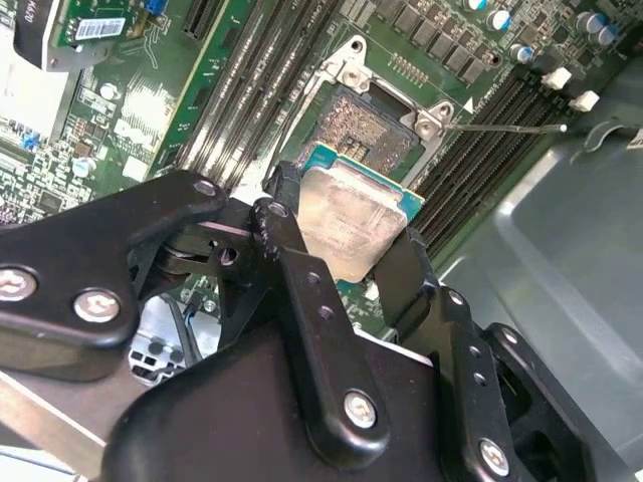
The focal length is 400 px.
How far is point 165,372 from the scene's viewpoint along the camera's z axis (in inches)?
11.56

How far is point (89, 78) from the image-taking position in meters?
0.194

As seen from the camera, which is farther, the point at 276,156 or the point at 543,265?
the point at 276,156

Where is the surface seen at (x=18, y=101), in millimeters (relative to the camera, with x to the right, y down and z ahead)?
(-145, -66, 189)

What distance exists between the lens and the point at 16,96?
0.617 ft

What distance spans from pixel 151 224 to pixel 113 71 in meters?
0.151

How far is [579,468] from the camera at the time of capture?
0.082 m

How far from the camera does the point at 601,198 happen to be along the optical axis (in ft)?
0.587

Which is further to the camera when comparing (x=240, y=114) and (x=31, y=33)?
(x=240, y=114)

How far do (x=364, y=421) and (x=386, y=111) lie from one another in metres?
0.174

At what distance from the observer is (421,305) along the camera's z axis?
4.69 inches

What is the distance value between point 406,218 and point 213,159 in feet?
0.383

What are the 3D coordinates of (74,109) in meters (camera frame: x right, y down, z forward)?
(-0.125, -0.066, 0.202)

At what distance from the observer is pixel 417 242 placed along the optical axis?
14.3 cm

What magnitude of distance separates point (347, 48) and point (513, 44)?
81mm

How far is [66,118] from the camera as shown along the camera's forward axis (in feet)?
0.667

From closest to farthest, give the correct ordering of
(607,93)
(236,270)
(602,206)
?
(236,270) → (602,206) → (607,93)
